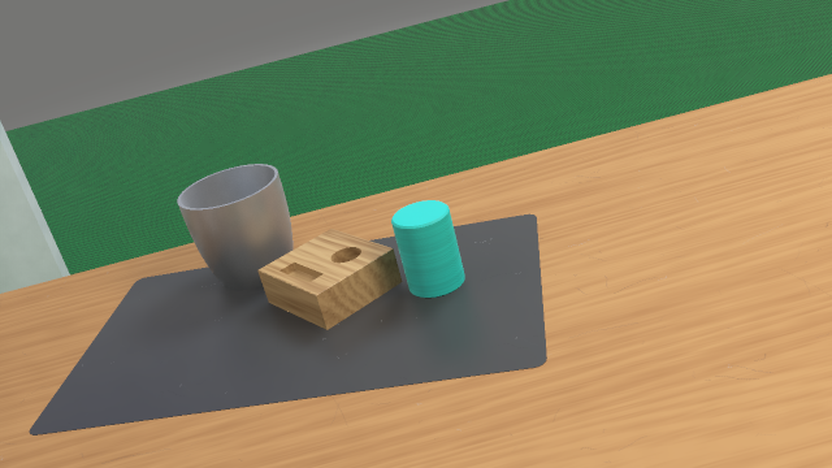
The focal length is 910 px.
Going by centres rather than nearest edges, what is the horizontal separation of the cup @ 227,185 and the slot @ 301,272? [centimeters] 9.4 cm.
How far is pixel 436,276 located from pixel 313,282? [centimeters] 8.6 cm.
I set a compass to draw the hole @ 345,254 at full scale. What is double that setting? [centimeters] 2.3 cm.
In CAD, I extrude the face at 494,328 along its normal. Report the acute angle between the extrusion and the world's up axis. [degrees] 0 degrees.
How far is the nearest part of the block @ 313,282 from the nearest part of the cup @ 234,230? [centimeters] 1.8 cm.
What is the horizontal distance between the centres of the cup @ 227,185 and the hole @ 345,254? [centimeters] 10.7 cm.
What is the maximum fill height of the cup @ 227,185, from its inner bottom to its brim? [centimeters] 7.4 cm.
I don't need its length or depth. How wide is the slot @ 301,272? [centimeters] 1.4 cm.
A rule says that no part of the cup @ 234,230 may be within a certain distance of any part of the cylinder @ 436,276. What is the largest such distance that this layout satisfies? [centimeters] 10.8 cm.
